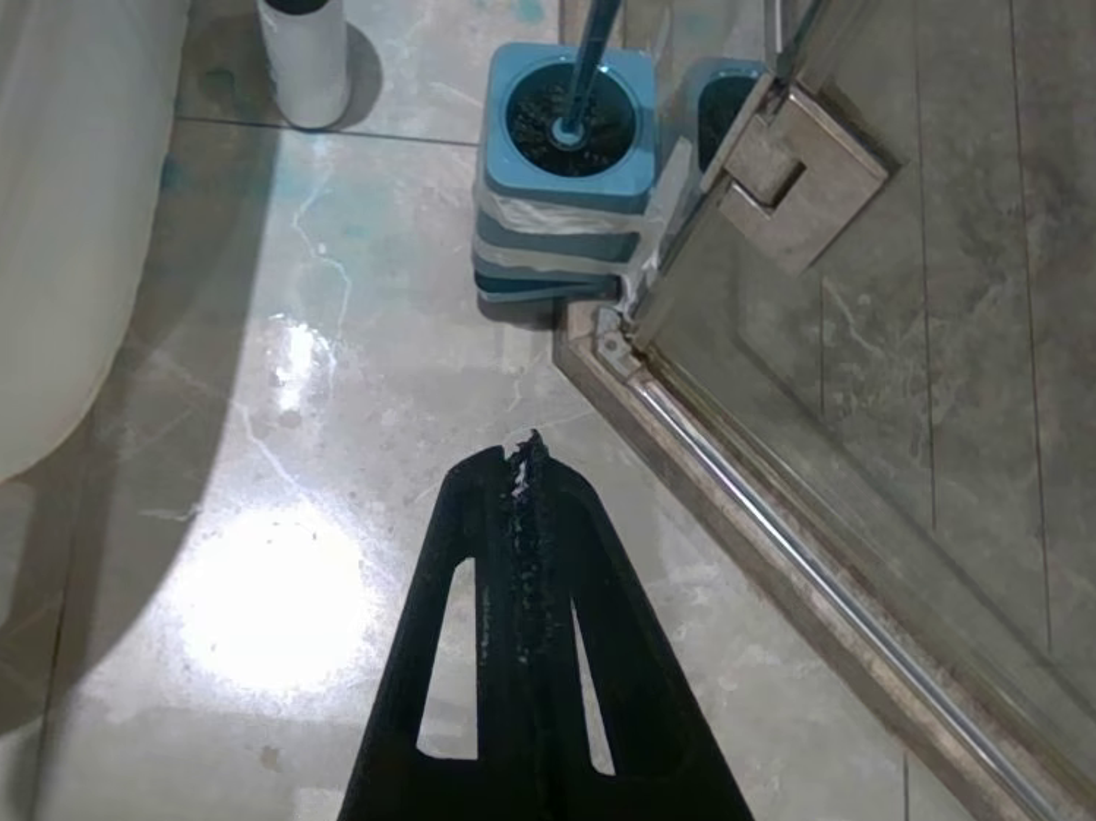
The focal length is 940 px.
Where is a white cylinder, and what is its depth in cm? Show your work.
Position in the image: (303, 68)
Endpoints: (270, 65), (347, 63)
Span in pixels = √((347 - 270)² + (65 - 63)²) = 77 px
Actual span ≈ 5.5 cm
Depth = focal length · actual span / span in pixels = 940 · 5.5 / 77 = 67.1 cm
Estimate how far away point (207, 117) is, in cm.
72.4
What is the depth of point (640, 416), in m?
0.60
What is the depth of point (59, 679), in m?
0.62
